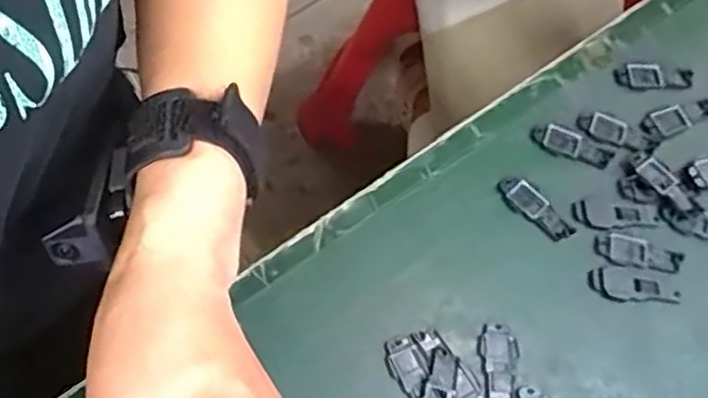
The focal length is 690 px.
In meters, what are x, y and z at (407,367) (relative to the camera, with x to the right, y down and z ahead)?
(0.022, 0.076, 0.319)

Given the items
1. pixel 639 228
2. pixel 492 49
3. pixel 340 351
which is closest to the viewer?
pixel 340 351

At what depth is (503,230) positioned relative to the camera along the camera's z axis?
0.357m

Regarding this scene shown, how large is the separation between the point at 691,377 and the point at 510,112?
149 millimetres

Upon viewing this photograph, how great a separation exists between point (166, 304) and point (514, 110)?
23.2 cm

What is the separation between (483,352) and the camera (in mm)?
330

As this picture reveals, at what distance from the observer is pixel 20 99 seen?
0.702ft

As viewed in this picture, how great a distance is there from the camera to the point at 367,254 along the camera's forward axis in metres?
0.337

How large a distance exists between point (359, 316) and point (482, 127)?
0.395 feet

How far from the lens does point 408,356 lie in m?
0.321

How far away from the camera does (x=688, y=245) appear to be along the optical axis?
1.218ft

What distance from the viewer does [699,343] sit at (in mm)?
355

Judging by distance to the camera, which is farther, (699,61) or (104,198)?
(699,61)

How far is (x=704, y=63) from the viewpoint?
0.416 m

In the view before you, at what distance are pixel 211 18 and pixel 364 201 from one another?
0.115m

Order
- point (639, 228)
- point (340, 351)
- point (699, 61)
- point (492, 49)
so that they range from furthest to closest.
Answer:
point (492, 49) > point (699, 61) > point (639, 228) > point (340, 351)

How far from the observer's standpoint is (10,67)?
20.3 centimetres

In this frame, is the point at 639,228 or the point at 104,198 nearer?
the point at 104,198

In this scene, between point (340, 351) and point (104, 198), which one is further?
point (340, 351)

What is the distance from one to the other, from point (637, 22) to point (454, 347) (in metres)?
0.216

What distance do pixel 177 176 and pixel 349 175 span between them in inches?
35.64

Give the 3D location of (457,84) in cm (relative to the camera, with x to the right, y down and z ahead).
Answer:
(9.3, -10.9, 69.6)

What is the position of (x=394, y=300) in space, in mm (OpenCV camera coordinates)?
(17, 47, 331)
